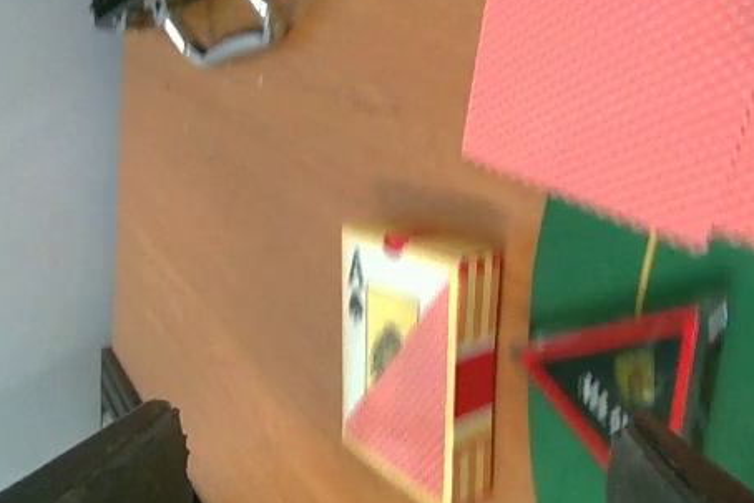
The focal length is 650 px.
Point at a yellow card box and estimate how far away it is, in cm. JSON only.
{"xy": [419, 289], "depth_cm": 21.8}
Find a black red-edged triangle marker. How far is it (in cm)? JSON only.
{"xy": [607, 372], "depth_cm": 17.4}
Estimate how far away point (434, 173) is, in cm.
23.7
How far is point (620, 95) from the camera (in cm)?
17.3
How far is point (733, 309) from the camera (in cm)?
15.6
